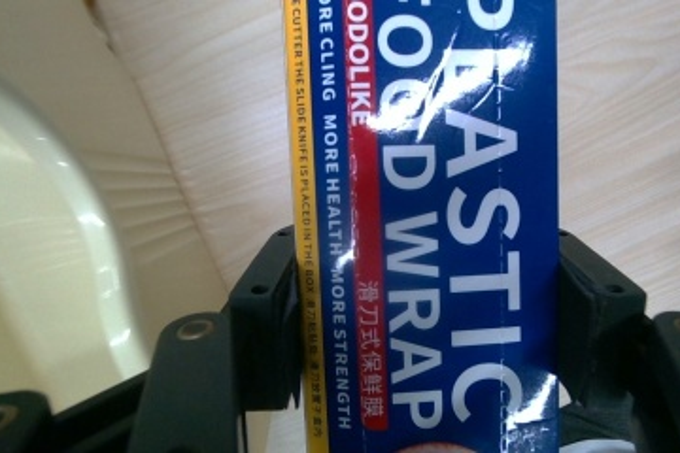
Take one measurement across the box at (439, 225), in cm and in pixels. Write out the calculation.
Actual span ≈ 5.2 cm
Edges: (295, 227), (556, 224)
Span in the image = √((556 − 295)² + (227 − 224)²) = 261 px
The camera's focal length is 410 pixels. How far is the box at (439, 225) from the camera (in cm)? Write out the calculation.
Distance from the camera = focal length × actual span / span in the image = 410 × 5.2 / 261 = 8.2 cm
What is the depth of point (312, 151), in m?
0.080
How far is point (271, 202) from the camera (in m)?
0.289
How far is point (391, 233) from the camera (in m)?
0.081
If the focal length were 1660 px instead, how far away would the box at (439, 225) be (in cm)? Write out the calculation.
Distance from the camera = focal length × actual span / span in the image = 1660 × 5.2 / 261 = 33.1 cm
